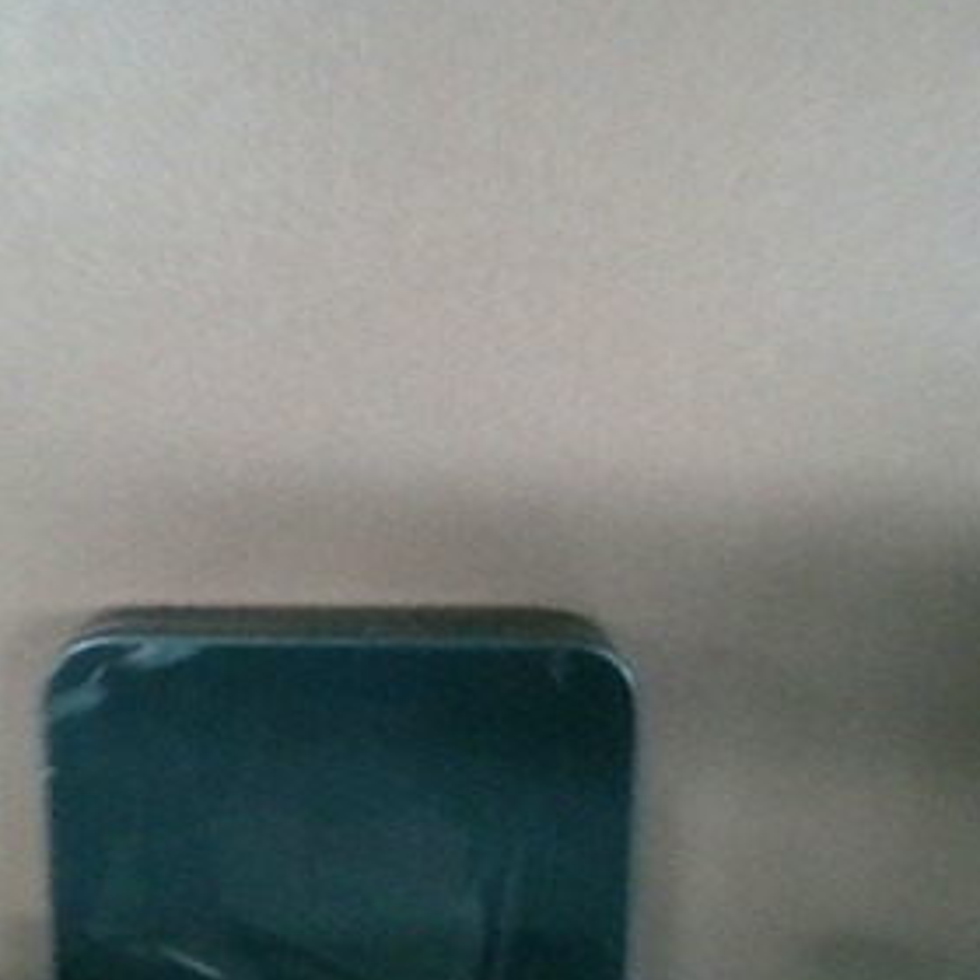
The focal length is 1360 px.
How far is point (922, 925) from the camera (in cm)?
18.0
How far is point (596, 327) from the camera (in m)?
0.169
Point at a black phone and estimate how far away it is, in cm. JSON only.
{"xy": [337, 911], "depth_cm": 16.3}
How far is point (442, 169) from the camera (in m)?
0.166
